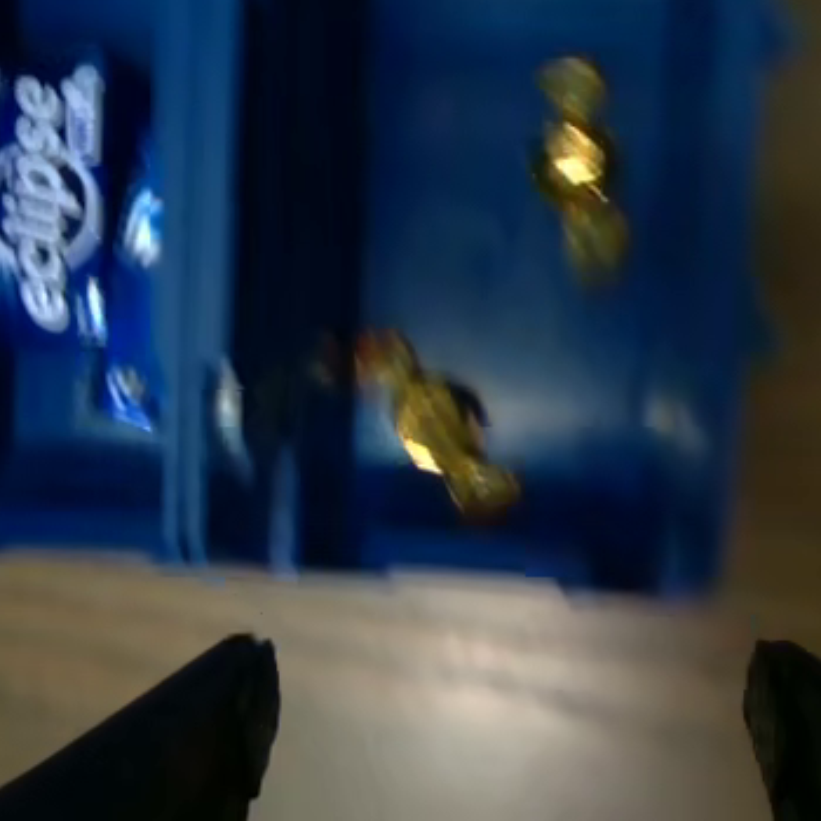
> To point the jaws dead-on at the blue candy pack at (x=43, y=167), how much should they move horizontally and vertically in the gripper frame?
left 12.2 cm; up 3.6 cm
> Range to the blue candy pack at (x=43, y=167)?
roughly 19.0 cm
